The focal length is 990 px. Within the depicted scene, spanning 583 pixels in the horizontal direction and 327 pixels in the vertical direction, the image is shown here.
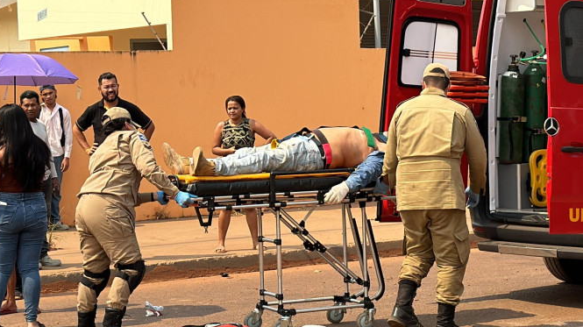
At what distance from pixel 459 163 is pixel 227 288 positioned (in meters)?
3.32

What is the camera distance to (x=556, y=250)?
7.47 metres

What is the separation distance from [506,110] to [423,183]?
1894mm

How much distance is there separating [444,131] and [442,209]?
55 cm

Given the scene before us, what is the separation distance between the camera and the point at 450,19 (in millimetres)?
8395

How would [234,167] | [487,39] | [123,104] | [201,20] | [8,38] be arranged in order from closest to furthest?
[234,167] < [487,39] < [123,104] < [201,20] < [8,38]

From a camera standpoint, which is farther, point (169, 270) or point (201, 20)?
point (201, 20)

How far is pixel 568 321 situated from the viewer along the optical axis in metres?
7.37

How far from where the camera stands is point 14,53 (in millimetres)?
11748

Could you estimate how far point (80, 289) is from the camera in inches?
272

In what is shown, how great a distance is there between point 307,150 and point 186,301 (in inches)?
90.4

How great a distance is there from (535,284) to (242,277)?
9.73 feet

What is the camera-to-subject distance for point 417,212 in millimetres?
6909

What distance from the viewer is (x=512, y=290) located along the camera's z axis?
878 centimetres

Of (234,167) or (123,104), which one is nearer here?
(234,167)

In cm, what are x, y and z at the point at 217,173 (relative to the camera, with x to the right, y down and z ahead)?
(-51, 7, 692)

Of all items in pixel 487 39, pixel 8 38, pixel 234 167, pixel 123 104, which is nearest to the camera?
pixel 234 167

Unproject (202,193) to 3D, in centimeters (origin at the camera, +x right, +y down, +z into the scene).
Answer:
(-61, 21, 683)

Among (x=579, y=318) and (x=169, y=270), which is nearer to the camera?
(x=579, y=318)

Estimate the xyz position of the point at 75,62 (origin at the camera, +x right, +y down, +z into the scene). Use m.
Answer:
(-2.92, -1.36, 13.41)

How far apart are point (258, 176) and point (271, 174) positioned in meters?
0.11

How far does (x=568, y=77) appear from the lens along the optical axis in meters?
7.42

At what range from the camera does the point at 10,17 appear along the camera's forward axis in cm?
2321
